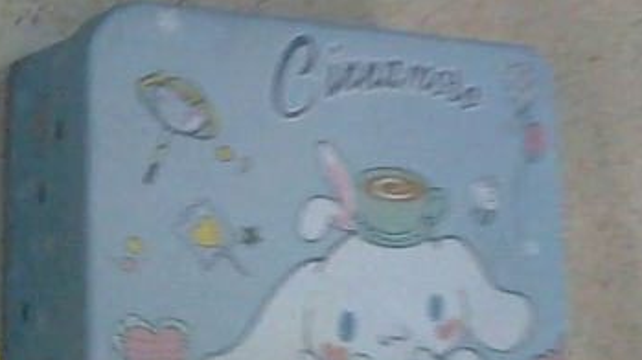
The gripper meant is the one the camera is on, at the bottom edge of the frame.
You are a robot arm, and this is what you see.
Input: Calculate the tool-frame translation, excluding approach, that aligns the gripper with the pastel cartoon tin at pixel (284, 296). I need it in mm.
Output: 11 mm to the left / 58 mm down
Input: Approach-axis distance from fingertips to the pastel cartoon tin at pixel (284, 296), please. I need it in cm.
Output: 7.0 cm
